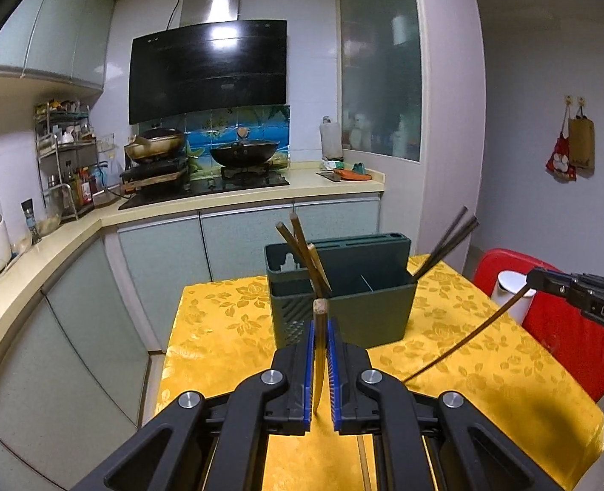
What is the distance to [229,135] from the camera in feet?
4.397

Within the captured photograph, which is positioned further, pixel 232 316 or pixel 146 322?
pixel 146 322

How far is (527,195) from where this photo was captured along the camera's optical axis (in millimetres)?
1432

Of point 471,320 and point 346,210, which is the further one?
point 346,210

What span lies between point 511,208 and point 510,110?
82.3 centimetres

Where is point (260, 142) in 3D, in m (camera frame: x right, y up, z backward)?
(-0.185, 0.453, -1.081)

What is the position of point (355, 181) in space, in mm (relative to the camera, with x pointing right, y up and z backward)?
(232, 281, -1105)

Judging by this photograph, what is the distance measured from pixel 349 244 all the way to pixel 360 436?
0.252 meters

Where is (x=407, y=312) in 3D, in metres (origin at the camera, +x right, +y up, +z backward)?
(0.160, -0.102, -0.367)

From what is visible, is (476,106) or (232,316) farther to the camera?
(476,106)

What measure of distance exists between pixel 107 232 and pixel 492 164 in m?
2.619

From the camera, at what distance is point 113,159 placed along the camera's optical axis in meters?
1.131

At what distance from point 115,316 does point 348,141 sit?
1451 mm

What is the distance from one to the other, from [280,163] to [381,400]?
4.949 ft

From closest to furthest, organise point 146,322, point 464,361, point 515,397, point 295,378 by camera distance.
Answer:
point 295,378 → point 515,397 → point 464,361 → point 146,322

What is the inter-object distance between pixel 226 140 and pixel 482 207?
6.951 ft

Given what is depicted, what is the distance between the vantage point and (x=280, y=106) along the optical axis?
1343mm

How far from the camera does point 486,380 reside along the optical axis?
0.285 meters

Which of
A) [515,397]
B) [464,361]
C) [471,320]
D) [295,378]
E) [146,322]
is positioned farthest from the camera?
[146,322]

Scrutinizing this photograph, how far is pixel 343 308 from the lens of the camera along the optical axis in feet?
1.092

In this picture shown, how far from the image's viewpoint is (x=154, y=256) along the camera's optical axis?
938mm

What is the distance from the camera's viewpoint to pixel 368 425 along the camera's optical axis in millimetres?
57

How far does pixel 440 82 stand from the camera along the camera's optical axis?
2.188 ft
